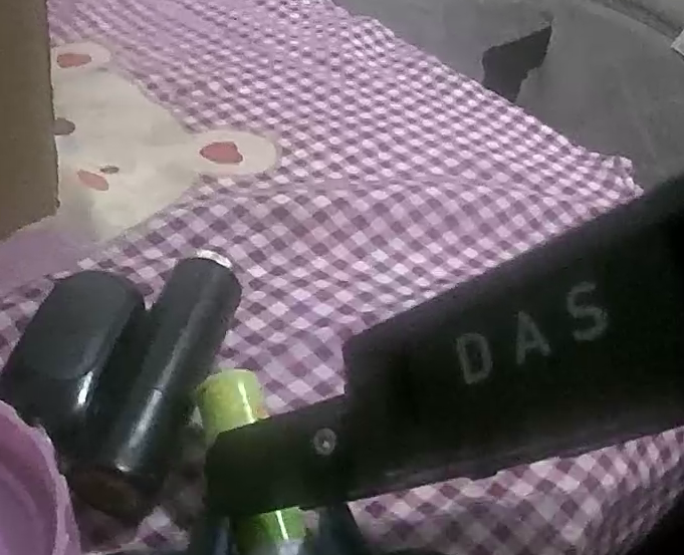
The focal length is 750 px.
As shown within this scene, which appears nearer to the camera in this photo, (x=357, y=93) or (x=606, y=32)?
(x=357, y=93)

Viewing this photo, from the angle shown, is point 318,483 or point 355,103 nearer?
point 318,483

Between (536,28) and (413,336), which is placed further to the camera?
(536,28)

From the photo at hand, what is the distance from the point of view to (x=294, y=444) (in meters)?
0.127

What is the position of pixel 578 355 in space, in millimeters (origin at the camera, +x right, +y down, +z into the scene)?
(28, 9, 86)

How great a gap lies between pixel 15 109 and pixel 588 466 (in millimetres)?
207

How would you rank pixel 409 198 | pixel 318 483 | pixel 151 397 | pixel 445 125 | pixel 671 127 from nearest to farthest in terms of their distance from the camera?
pixel 318 483
pixel 151 397
pixel 409 198
pixel 445 125
pixel 671 127

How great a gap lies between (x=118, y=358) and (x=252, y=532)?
89 mm

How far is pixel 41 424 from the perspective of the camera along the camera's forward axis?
0.187m

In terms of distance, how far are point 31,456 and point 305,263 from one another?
12.4 centimetres

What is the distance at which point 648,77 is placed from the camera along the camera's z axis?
2.132 feet

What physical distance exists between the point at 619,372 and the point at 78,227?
22.3cm

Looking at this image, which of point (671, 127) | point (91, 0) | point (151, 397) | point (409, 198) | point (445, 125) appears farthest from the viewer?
point (671, 127)

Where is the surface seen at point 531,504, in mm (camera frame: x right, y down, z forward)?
(52, 60, 192)

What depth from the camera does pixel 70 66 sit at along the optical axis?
1.178 ft

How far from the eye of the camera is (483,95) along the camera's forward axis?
38.9cm

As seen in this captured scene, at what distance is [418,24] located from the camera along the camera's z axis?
5.692 feet

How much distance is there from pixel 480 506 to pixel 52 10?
1.220ft

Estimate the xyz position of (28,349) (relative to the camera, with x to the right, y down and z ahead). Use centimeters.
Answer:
(-9.0, 2.0, 20.4)

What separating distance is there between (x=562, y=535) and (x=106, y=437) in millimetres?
123

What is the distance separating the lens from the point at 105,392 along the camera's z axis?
199mm

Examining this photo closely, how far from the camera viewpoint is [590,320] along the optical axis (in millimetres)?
85

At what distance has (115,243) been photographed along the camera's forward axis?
0.849 ft
